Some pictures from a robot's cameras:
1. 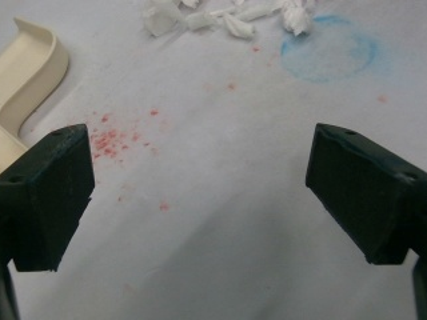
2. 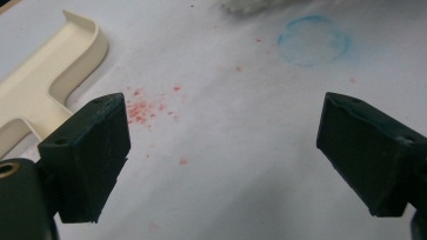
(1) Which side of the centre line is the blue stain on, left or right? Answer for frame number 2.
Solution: right
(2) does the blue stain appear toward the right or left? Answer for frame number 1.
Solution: right
